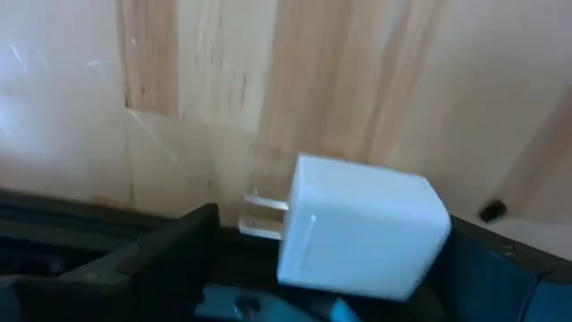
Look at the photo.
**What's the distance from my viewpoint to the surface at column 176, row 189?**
around 10.5 cm

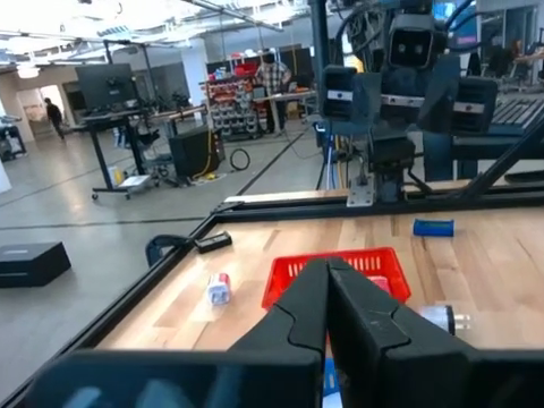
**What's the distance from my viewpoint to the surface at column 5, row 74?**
around 508.3 cm

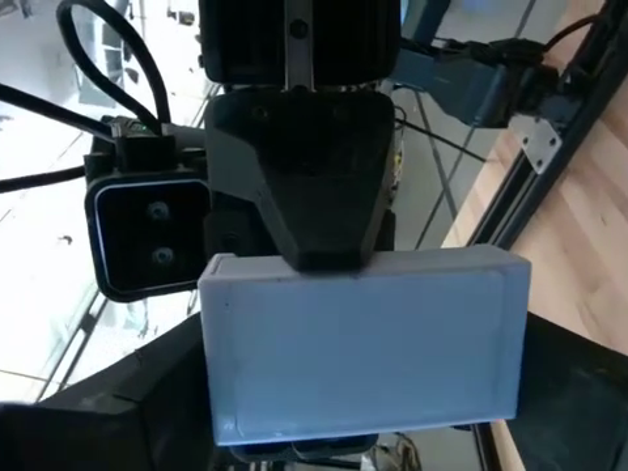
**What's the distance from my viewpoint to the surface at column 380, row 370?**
around 7.8 cm

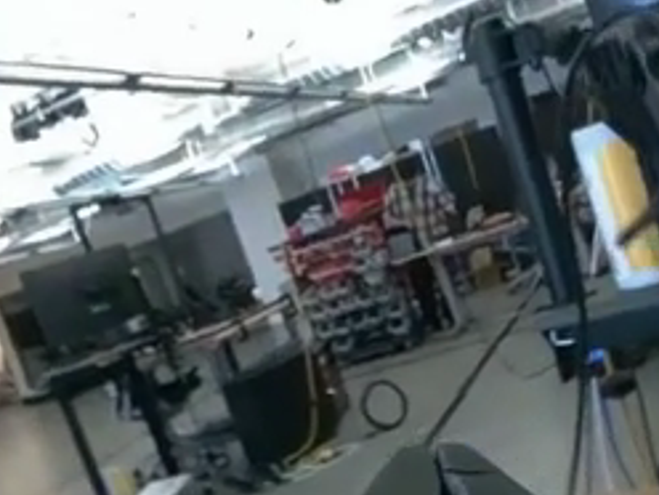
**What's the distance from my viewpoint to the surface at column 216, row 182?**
around 552.4 cm

